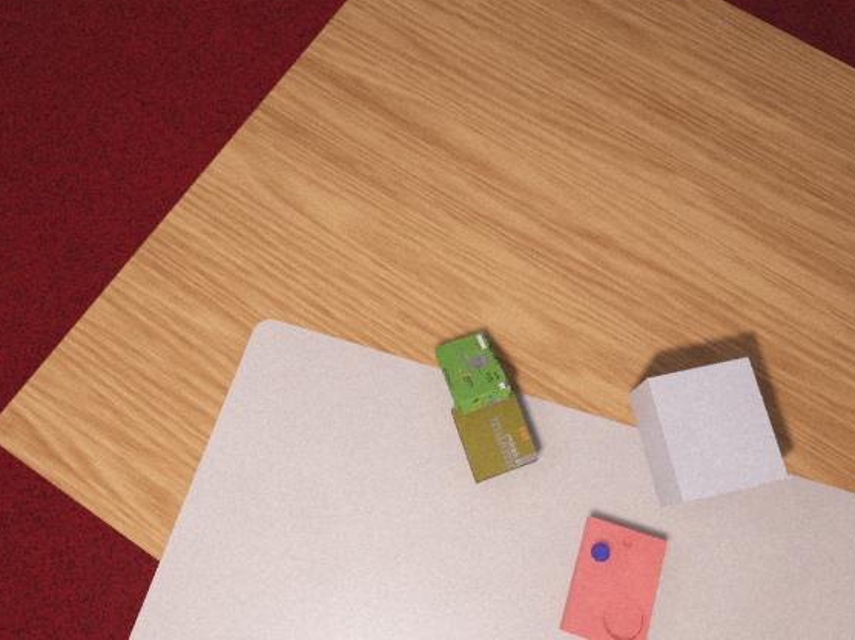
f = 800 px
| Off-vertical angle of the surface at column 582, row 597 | 90 degrees |
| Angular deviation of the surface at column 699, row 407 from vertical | 90 degrees |
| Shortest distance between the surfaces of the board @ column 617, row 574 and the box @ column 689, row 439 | 2.7 centimeters |
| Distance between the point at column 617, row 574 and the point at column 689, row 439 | 13.0 centimeters |
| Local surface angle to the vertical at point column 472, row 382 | 61 degrees |
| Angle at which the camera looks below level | 74 degrees |
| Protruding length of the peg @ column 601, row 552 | 0.6 centimeters |
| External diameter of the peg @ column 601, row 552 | 1.5 centimeters |
